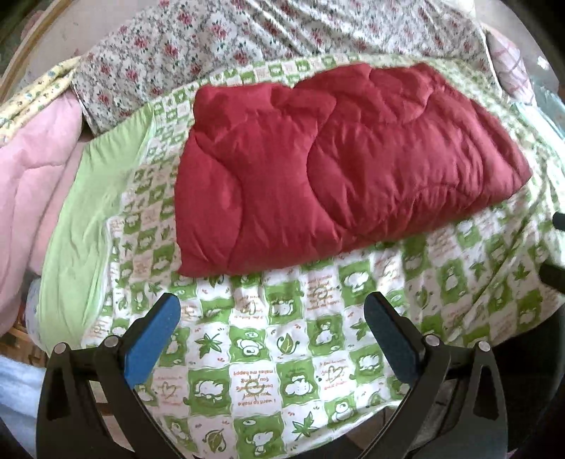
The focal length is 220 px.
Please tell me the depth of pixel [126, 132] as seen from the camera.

51.4 centimetres

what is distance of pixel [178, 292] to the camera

22.7 centimetres

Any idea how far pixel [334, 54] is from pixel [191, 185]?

58.9 centimetres

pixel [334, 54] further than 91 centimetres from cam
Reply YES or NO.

NO

